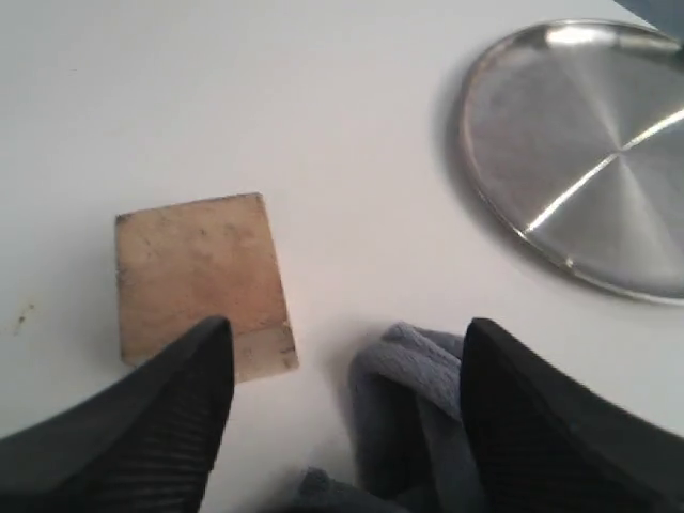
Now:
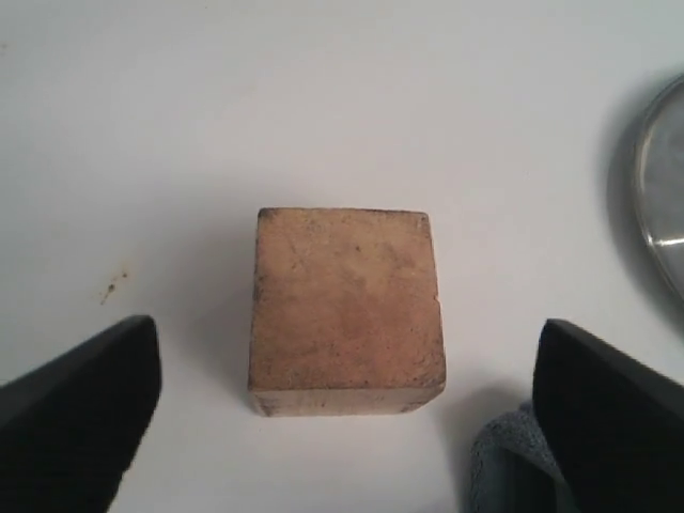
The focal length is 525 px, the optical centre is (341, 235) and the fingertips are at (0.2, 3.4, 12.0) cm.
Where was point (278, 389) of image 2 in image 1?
[147, 354]
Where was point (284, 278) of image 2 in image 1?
[142, 267]
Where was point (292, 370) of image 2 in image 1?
[157, 336]
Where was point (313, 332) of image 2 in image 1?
[171, 304]
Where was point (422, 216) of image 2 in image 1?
[256, 195]
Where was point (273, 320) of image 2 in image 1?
[136, 301]
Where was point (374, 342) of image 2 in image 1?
[224, 301]
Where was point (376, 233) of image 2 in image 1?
[218, 216]
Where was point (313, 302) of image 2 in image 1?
[168, 281]
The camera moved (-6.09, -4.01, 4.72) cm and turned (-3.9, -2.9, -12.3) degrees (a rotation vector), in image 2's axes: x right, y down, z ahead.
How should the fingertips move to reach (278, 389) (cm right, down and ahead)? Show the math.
Same point in image 1: (147, 354)
Lens distortion: small
Corrected for the turn = (147, 354) rotated by (3.9, 2.9, 12.3) degrees = (162, 276)
Shift in x = 162 - 278 = -116 px
Pixels from centre = 162 - 341 = -179 px
Depth = (focal length * move right - pixels from centre * move ahead) / shift = (525 * (-6.09) - (-179) * 4.72) / (-116) = (-3197.25 - (-844.88)) / (-116) = -2352.37 / (-116) = 20.3 cm
Right of the camera = (x - centre x) * depth / focal length = (278 - 341) * 20.3 / 525 = -2.4 cm
Down from the camera = (y - centre y) * depth / focal length = (389 - 235) * 20.3 / 525 = 6.0 cm
Offset = (right, down, depth) - fingertips = (-2.4, 6.0, 20.3) - (0.2, 3.4, 12.0) = (-2.6, 2.6, 8.3) cm
If I closed now, would that point be between the fingertips? no
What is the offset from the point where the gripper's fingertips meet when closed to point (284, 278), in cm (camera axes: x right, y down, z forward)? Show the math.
Same point in image 1: (142, 267)
Lens distortion: small
Corrected for the turn = (142, 267) rotated by (3.9, 2.9, 12.3) degrees = (173, 192)
Shift in x = 173 - 284 = -111 px
Pixels from centre = 173 - 341 = -168 px
Depth = (focal length * move right - pixels from centre * move ahead) / shift = (525 * (-6.09) - (-168) * 4.72) / (-111) = (-3197.25 - (-792.96)) / (-111) = -2404.29 / (-111) = 21.7 cm
Right of the camera = (x - centre x) * depth / focal length = (284 - 341) * 21.7 / 525 = -2.4 cm
Down from the camera = (y - centre y) * depth / focal length = (278 - 235) * 21.7 / 525 = 1.8 cm
Offset = (right, down, depth) - fingertips = (-2.4, 1.8, 21.7) - (0.2, 3.4, 12.0) = (-2.6, -1.6, 9.7) cm
If I closed now, would that point be between the fingertips? no
